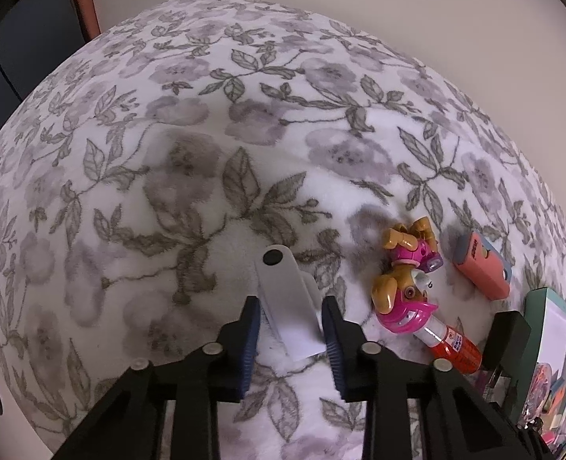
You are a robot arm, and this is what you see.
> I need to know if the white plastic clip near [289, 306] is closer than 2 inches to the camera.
no
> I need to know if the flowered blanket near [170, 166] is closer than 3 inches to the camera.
no
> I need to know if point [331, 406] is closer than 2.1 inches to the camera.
no
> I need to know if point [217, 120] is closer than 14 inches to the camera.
yes
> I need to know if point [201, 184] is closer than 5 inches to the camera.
no
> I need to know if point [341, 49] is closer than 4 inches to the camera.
no
